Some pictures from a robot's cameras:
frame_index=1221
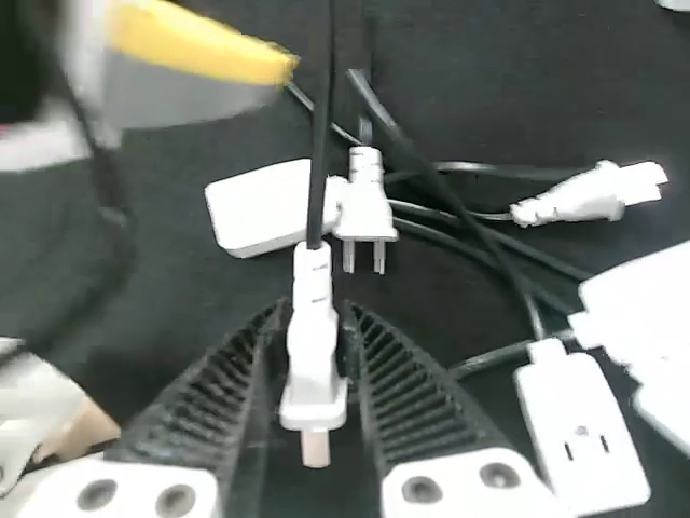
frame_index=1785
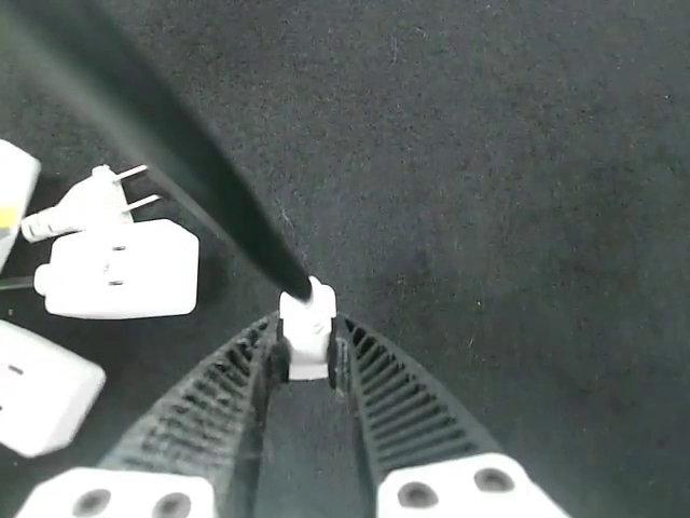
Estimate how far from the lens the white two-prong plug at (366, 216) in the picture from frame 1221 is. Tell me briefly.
Approximately 19.7 centimetres.
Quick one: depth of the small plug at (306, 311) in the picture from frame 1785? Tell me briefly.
Approximately 12.1 centimetres.
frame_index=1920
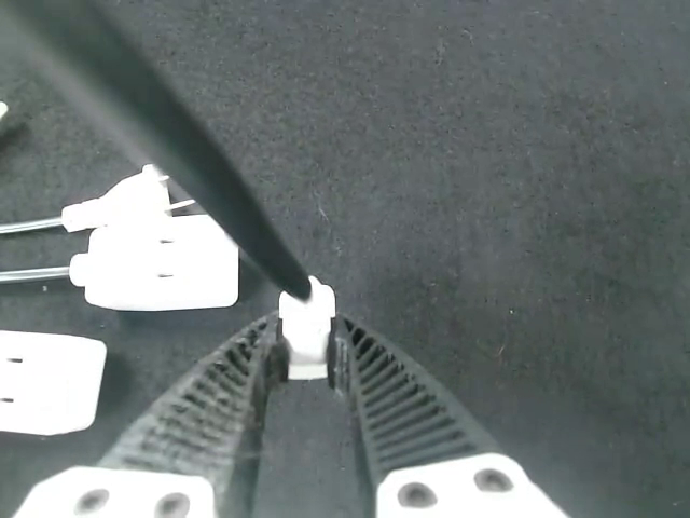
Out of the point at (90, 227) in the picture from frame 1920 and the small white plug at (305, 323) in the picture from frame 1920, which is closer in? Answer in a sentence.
It's the small white plug at (305, 323) in the picture from frame 1920.
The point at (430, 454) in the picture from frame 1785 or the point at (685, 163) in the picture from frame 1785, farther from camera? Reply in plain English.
The point at (685, 163) in the picture from frame 1785, by depth.
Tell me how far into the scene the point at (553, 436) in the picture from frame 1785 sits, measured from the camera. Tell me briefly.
Depth: 17.5 centimetres.
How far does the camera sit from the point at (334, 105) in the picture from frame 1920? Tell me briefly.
Close to 20.3 centimetres.
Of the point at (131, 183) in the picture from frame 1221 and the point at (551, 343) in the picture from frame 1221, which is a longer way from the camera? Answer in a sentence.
The point at (131, 183) in the picture from frame 1221 is further away.
